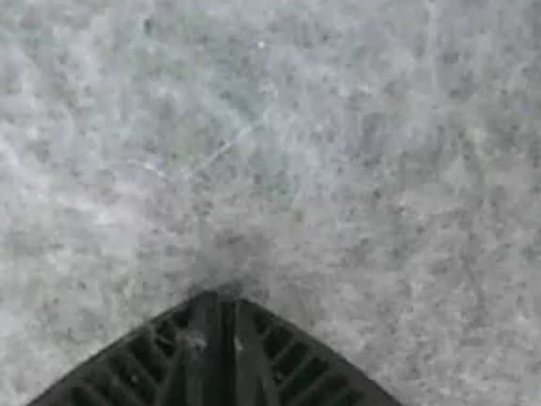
[INFO] depth reading for the spot at (x=185, y=343): 0.11m
[INFO] camera range to the spot at (x=525, y=61): 0.11m
[INFO] distance from camera to the spot at (x=59, y=211): 0.11m
[INFO] depth of the spot at (x=506, y=239): 0.12m
[INFO] the spot at (x=290, y=320) camera depth: 0.12m
[INFO] the spot at (x=175, y=102) depth (from camera): 0.11m
